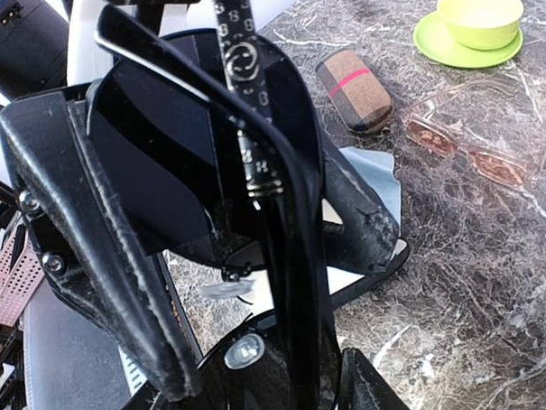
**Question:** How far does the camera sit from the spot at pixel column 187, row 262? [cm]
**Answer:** Somewhere near 37.2cm.

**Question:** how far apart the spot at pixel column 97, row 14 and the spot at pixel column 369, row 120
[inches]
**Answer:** 10.9in

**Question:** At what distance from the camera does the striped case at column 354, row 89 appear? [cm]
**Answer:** It's roughly 32.5cm from the lens.

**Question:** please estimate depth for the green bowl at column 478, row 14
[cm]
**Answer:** Around 29.3cm.

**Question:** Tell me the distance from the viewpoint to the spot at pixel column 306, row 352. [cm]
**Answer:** Estimated at 7.1cm.

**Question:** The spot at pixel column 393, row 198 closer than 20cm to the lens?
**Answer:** no

